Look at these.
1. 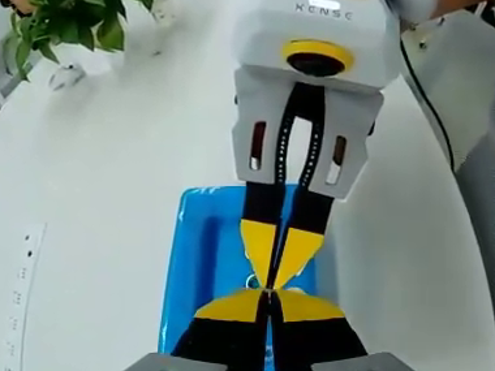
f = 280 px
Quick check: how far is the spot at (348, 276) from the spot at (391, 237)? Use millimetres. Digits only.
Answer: 62
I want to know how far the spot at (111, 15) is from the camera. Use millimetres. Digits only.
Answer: 413
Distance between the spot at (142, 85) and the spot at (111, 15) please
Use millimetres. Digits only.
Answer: 164
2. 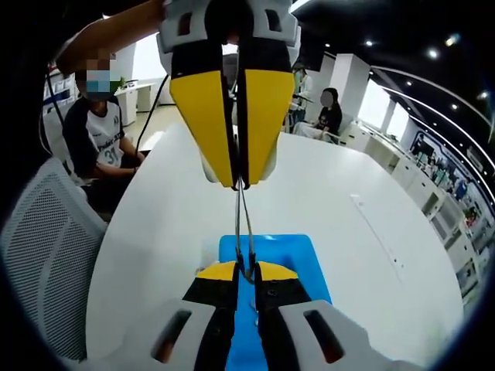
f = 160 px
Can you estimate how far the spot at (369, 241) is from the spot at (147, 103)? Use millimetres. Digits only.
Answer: 4447
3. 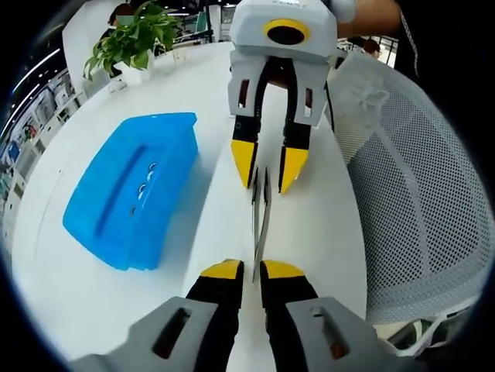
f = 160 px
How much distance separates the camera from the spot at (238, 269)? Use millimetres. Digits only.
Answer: 98
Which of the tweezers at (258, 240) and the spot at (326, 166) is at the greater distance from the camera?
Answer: spot at (326, 166)
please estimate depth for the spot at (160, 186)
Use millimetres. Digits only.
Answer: 124
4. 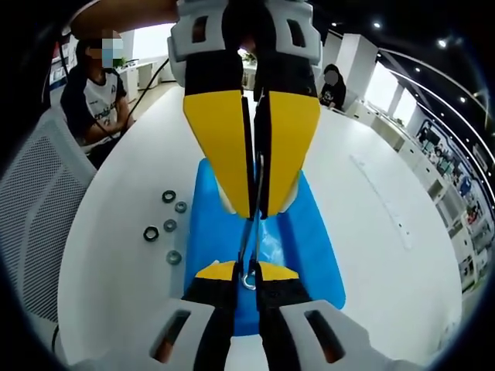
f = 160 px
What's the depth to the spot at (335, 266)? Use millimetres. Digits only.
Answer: 113
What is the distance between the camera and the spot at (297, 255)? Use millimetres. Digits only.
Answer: 166
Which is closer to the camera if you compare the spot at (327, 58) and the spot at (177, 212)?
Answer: spot at (177, 212)
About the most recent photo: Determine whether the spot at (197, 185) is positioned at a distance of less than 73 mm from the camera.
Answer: no
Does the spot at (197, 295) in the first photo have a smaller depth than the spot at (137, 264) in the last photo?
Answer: no
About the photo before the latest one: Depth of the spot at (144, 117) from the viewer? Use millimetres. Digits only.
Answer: 165
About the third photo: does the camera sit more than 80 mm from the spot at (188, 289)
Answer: yes
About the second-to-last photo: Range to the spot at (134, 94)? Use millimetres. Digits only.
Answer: 353
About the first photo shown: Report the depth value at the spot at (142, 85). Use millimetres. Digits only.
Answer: 485
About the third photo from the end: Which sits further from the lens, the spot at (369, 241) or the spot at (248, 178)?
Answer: spot at (369, 241)
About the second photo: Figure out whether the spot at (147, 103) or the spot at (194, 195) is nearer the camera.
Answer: spot at (194, 195)
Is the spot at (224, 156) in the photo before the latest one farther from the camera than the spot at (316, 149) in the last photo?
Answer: no
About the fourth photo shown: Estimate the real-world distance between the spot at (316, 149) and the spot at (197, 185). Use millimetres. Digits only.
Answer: 305
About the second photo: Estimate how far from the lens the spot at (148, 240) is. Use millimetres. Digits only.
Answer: 209
